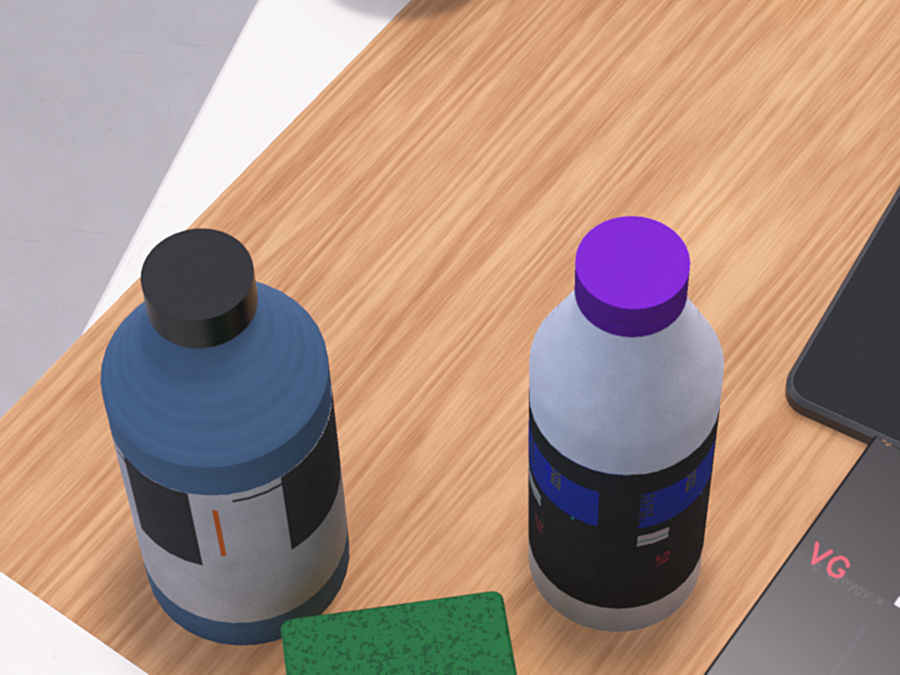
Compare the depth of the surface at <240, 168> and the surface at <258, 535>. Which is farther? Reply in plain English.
The surface at <240, 168> lies farther out.
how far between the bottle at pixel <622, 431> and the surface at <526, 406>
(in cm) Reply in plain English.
Just about 14.0 centimeters.
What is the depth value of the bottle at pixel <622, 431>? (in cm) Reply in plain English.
Roughly 68.2 centimeters from the viewpoint.
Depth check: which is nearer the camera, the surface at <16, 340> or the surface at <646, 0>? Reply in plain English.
The surface at <646, 0> is the nearer one.
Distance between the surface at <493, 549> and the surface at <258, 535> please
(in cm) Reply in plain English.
Just about 9.8 centimeters.
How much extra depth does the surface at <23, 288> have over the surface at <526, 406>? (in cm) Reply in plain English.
Around 118.4 centimeters, I think.
